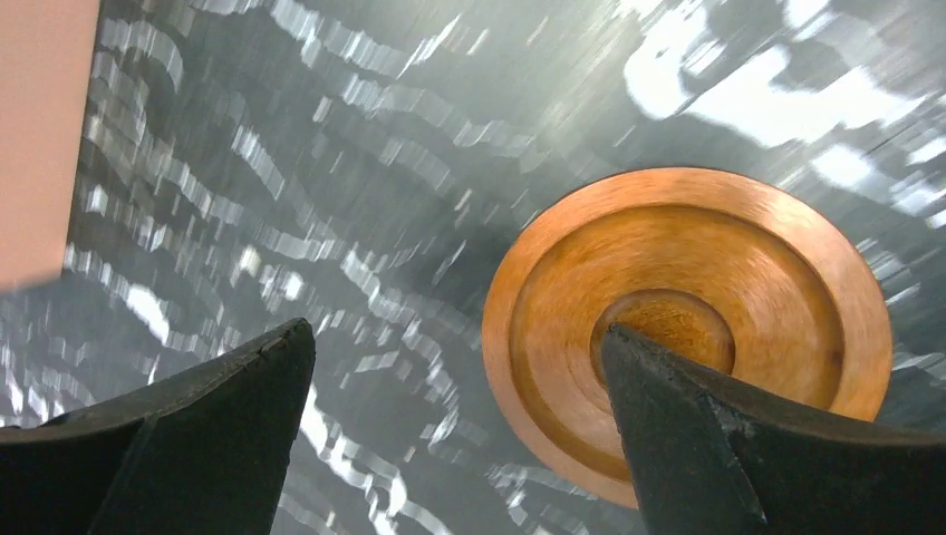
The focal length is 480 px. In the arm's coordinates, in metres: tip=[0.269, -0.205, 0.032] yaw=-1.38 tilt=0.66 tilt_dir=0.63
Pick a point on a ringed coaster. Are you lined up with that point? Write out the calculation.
Ringed coaster: at (684, 253)
Where the gripper would land if lowered vertically: (475, 308)
Offset right in the image ≈ 0.063 m
Offset up in the image ≈ 0.027 m
Image right, in the arm's axes = (cos(yaw), sin(yaw)) = (cos(-1.38), sin(-1.38)) = (0.190, -0.982)
Image up, in the arm's axes = (-sin(yaw), cos(yaw)) = (0.982, 0.190)
Move = offset right * image right + offset up * image up = 0.063 * (0.190, -0.982) + 0.027 * (0.982, 0.190) = (0.038, -0.057) m
Target = tip + move = (0.269, -0.205) + (0.038, -0.057) = (0.307, -0.262) m
Length of the move = sqrt(0.038^2 + (-0.057)^2) = 0.069 m
Lined up (within 0.02 m)? 0.069 >= 0.02, so no
